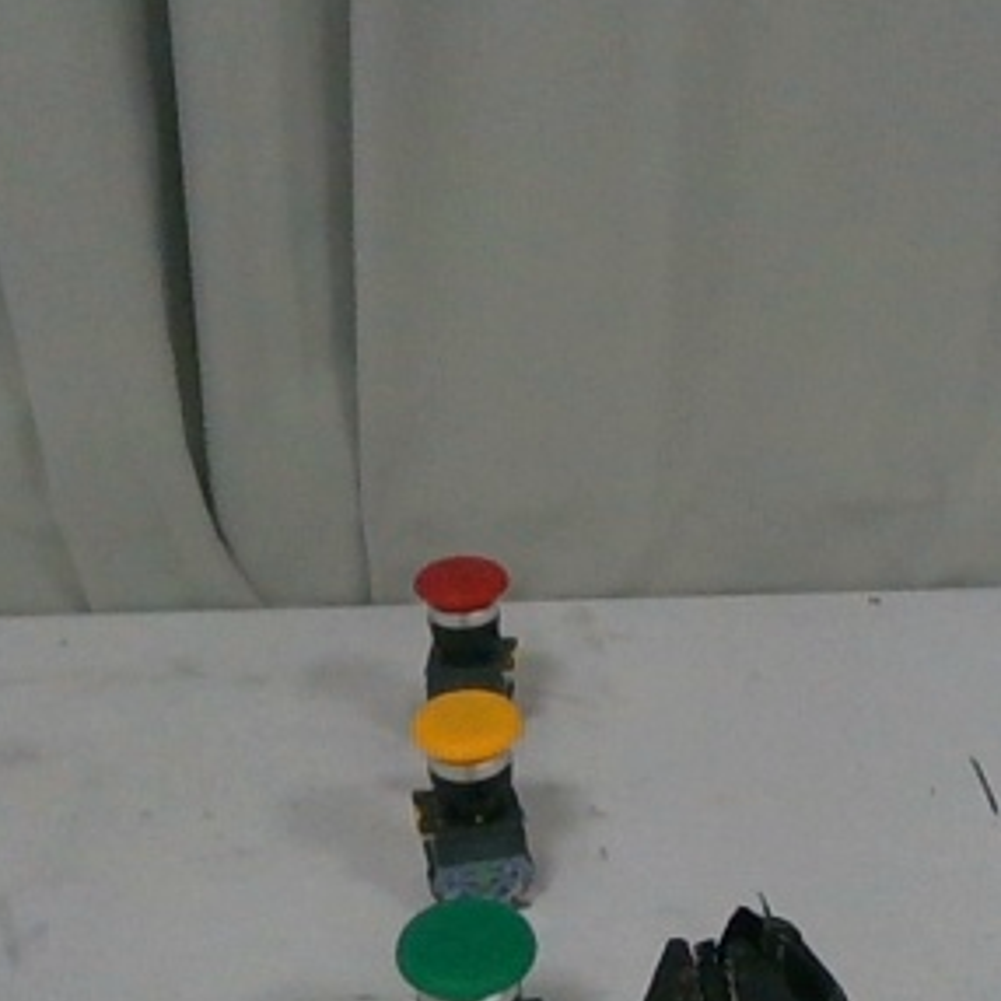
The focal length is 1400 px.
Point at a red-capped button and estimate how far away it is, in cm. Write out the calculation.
Pixel: (456, 582)
Endpoints: (414, 586), (505, 586)
Size in pixels = 505 - 414 = 91 px
True size ~ 3.6 cm
Depth = focal length * true size / size in pixels = 1400 * 3.6 / 91 = 55.4 cm
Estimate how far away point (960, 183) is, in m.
0.56
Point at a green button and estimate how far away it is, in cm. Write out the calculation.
Pixel: (463, 950)
Endpoints: (397, 950), (533, 950)
Size in pixels = 533 - 397 = 136 px
True size ~ 3.7 cm
Depth = focal length * true size / size in pixels = 1400 * 3.7 / 136 = 38.1 cm
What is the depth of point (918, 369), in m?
0.61
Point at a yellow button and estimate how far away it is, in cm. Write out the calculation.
Pixel: (463, 726)
Endpoints: (414, 728), (519, 728)
Size in pixels = 519 - 414 = 105 px
True size ~ 3.5 cm
Depth = focal length * true size / size in pixels = 1400 * 3.5 / 105 = 46.7 cm
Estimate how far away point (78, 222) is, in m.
0.56
